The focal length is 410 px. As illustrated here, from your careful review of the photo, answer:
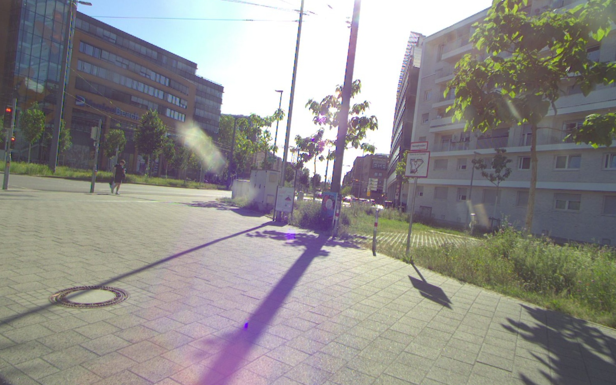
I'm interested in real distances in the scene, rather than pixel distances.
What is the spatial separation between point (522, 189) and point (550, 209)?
10.9 ft

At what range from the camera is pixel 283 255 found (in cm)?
786

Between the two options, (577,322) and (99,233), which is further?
(99,233)

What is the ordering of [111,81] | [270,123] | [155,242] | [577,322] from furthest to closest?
[111,81] > [270,123] > [155,242] > [577,322]

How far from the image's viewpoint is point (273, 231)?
38.8ft

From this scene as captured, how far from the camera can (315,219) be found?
13.6 metres

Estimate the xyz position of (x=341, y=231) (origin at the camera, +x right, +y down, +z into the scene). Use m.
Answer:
(1.02, 1.15, 12.43)

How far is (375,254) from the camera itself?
9.45m

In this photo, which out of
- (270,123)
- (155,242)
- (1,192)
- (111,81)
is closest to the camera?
(155,242)

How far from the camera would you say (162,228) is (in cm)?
967

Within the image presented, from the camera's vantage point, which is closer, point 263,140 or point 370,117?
point 370,117

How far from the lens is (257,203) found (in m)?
19.1

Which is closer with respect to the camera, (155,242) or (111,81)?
(155,242)

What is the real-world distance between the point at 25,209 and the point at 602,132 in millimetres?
13143

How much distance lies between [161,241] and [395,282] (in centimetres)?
444

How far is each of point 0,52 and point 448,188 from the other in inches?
2653

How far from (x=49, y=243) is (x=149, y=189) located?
1047 inches

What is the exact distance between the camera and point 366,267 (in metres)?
7.59

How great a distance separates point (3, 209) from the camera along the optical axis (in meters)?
9.93

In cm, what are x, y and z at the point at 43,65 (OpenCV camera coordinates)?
(-4195, -1942, 6345)

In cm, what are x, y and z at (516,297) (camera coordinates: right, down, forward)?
(340, 165, 680)

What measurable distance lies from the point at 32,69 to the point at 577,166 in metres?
72.0

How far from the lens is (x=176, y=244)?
7.81 m
